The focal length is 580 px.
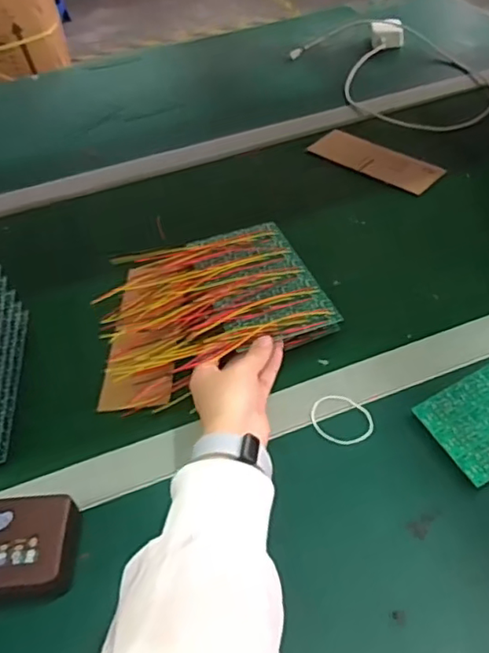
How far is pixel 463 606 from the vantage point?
0.386 m

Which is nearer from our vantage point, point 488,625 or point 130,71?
point 488,625

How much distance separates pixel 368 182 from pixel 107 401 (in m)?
0.410

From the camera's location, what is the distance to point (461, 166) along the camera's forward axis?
70.0 centimetres

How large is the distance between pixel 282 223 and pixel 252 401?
30.5 centimetres

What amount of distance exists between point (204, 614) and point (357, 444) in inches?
8.06

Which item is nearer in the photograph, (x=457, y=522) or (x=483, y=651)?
(x=483, y=651)

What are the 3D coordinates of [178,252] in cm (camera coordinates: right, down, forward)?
(-7.0, -8.1, 61.7)

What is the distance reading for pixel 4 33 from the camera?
92.10 inches

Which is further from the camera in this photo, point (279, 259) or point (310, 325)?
point (279, 259)

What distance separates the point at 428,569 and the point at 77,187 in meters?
0.628

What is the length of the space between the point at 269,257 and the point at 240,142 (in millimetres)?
272

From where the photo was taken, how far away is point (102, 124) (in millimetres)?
916

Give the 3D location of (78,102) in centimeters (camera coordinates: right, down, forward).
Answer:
(-27.1, -36.9, 94.3)

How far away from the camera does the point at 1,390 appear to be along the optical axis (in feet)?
1.738

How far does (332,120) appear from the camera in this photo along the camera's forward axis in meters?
0.792

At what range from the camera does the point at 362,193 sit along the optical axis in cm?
69.4

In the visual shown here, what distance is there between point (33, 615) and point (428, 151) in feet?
2.147

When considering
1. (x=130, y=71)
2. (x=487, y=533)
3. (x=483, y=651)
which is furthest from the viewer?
(x=130, y=71)

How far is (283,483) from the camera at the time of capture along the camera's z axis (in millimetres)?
456

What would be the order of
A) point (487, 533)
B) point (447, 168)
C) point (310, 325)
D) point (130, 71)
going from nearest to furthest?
1. point (487, 533)
2. point (310, 325)
3. point (447, 168)
4. point (130, 71)

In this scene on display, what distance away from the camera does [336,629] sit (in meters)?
0.386

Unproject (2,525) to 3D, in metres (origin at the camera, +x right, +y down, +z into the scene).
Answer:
(-0.167, 0.137, 0.436)
